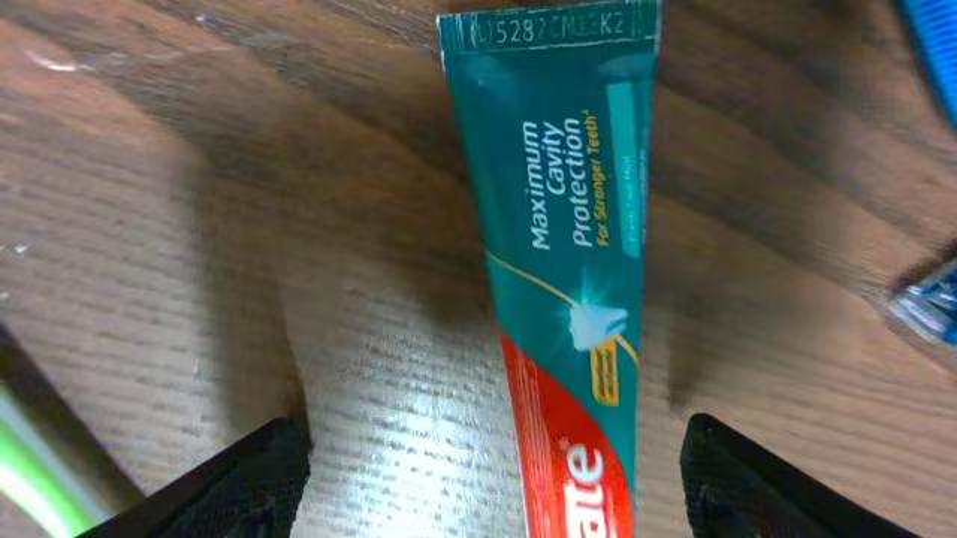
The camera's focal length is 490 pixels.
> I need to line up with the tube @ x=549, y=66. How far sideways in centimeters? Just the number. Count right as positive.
1.1
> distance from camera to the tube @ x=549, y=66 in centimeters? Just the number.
7.3
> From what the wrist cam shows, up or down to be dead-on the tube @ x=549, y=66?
up
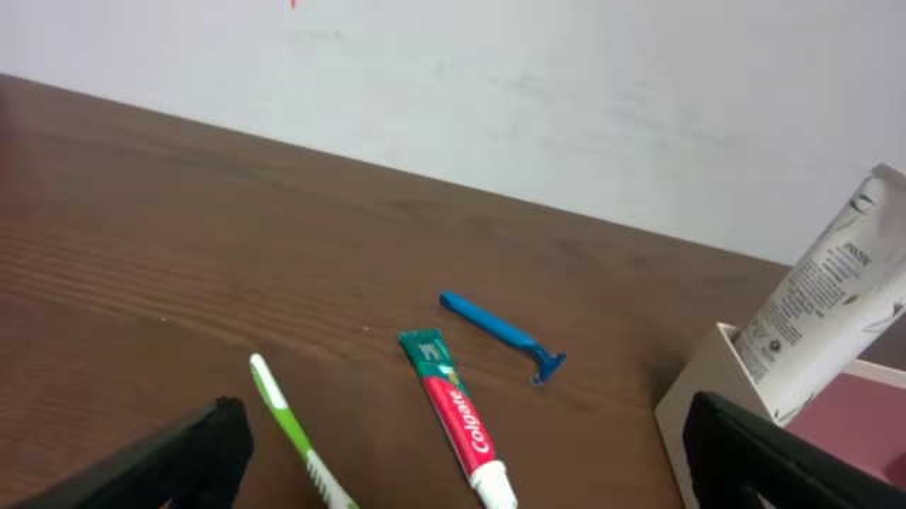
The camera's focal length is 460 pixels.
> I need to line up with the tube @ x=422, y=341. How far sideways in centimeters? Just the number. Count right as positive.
-2.4
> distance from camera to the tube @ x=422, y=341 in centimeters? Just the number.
33.4
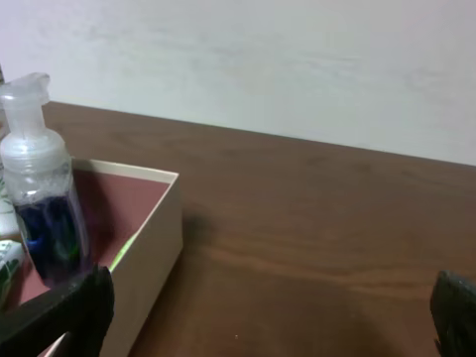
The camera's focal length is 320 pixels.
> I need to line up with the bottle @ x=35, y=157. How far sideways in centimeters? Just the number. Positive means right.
-17.4
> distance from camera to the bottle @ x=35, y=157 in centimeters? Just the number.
23.4
